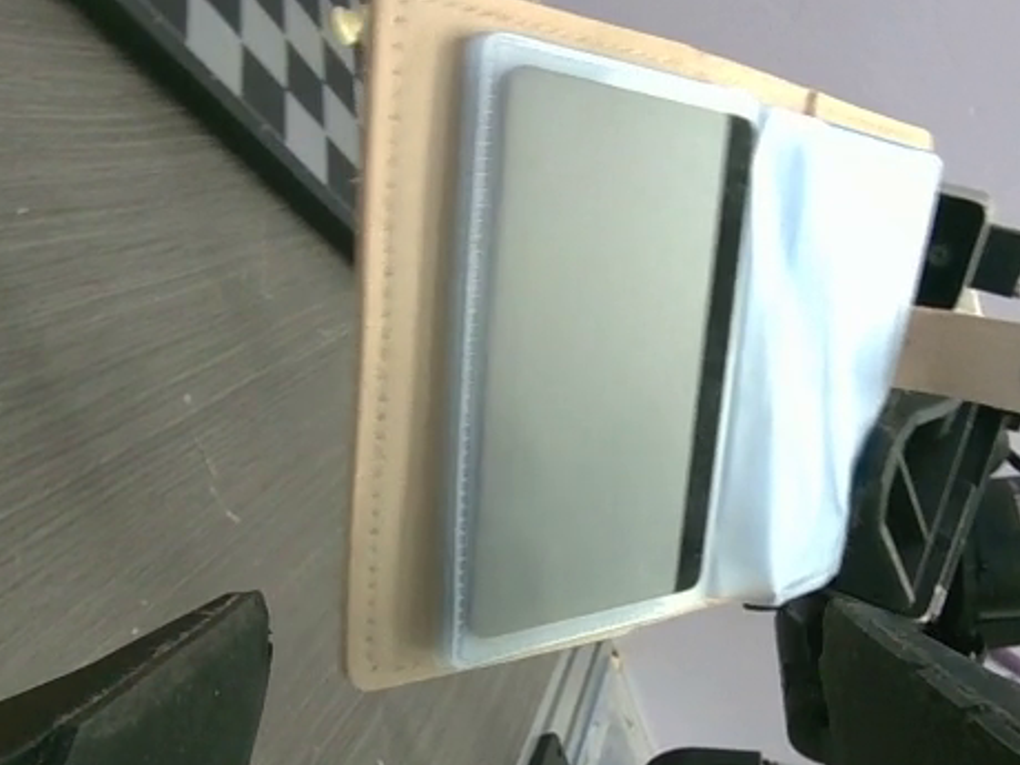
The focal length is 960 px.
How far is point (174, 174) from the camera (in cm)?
41.5
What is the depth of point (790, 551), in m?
0.198
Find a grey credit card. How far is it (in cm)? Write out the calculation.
Position in the image: (619, 165)
Edges: (565, 619), (628, 93)
Apparent size = √((628 - 565)² + (619 - 93)²) = 530 px
Physical size ≈ 8.2 cm
Depth = focal length · physical size / apparent size = 960 · 8.2 / 530 = 14.9 cm
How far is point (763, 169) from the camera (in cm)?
16.2
